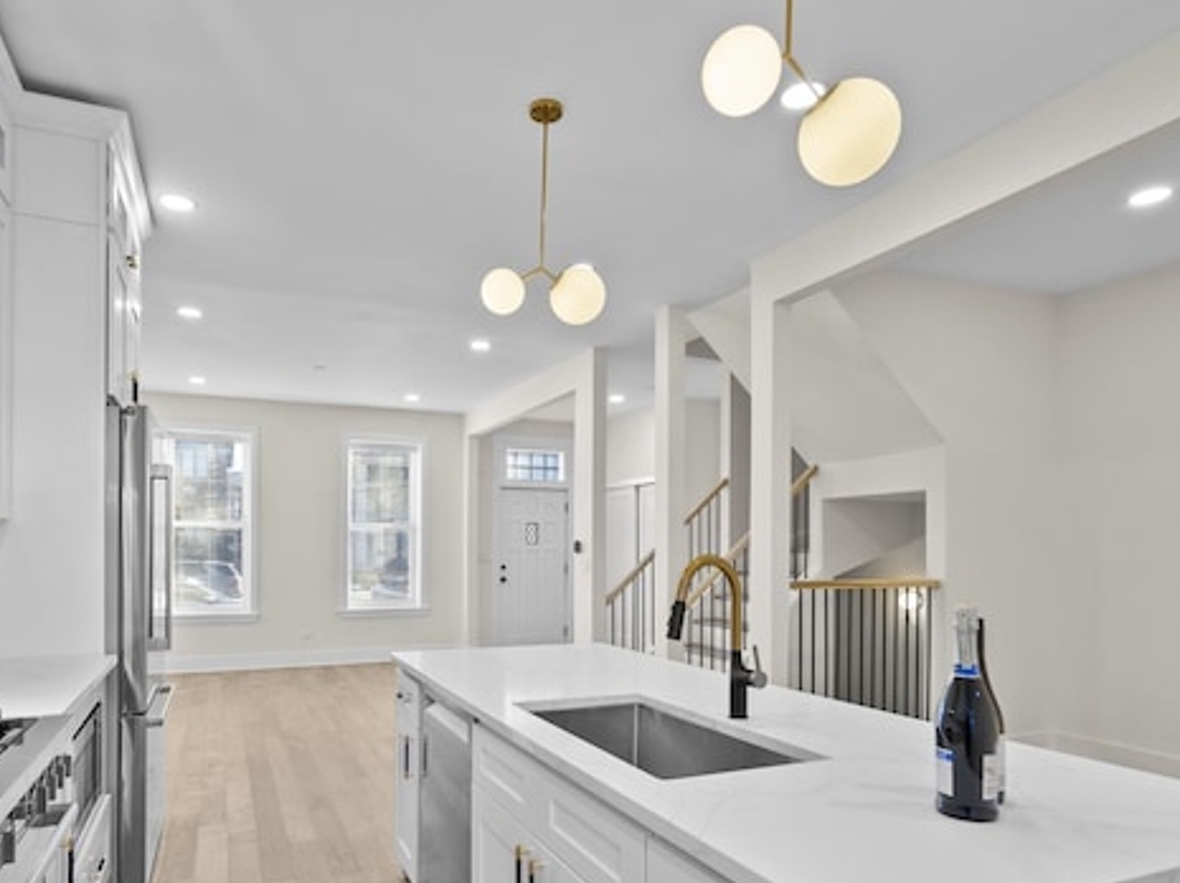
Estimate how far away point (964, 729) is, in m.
1.117
